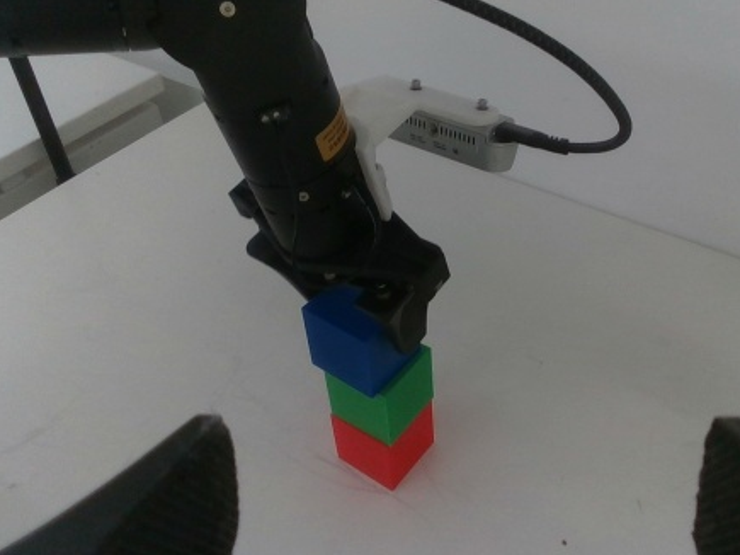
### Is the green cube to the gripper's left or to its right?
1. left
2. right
1. left

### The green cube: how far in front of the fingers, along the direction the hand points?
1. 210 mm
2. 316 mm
2. 316 mm

